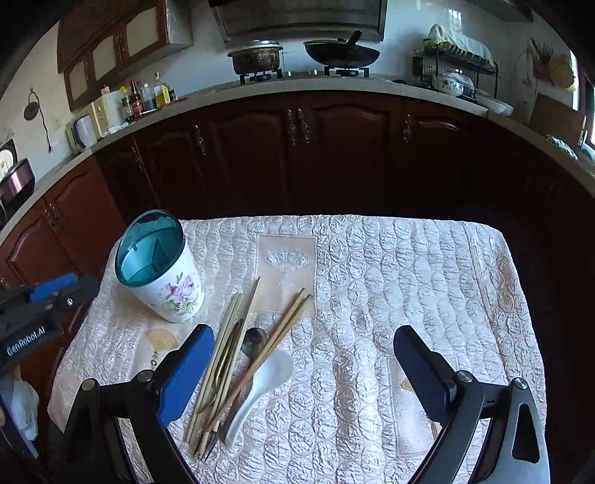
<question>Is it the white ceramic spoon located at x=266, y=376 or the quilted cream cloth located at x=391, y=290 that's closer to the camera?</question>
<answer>white ceramic spoon</answer>
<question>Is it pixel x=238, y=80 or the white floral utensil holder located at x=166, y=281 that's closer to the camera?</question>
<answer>white floral utensil holder located at x=166, y=281</answer>
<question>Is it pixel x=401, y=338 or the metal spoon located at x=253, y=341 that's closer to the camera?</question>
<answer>pixel x=401, y=338</answer>
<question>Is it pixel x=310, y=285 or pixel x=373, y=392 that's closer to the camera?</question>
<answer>pixel x=373, y=392</answer>
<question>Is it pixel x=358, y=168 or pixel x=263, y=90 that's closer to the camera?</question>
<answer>pixel x=263, y=90</answer>
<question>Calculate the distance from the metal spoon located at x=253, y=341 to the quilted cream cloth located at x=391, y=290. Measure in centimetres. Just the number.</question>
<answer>21.3</answer>
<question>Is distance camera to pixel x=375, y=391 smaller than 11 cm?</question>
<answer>no</answer>
